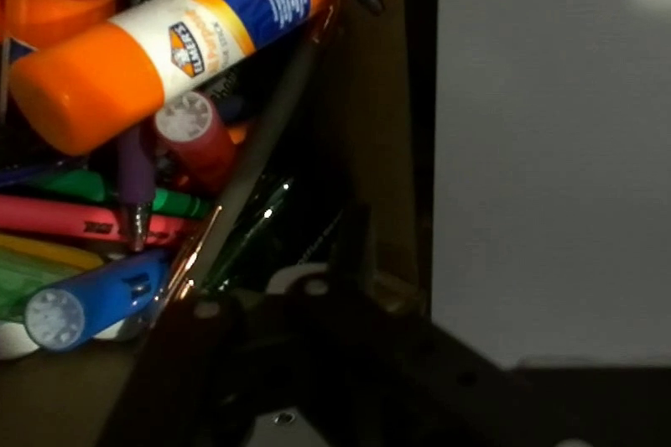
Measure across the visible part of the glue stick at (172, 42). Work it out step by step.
Physical size ≈ 2.6 cm
Endpoints: (149, 1), (196, 86)
Size in the image = sqrt((196 - 149)^2 + (86 - 1)^2) = 97 px
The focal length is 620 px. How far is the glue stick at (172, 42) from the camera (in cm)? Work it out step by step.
Distance = focal length * physical size / size in the image = 620 * 2.6 / 97 = 16.6 cm
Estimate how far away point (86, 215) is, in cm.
18.9
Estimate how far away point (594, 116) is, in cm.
16.0
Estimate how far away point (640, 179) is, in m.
0.154
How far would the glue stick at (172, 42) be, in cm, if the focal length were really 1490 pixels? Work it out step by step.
Distance = focal length * physical size / size in the image = 1490 * 2.6 / 97 = 39.9 cm
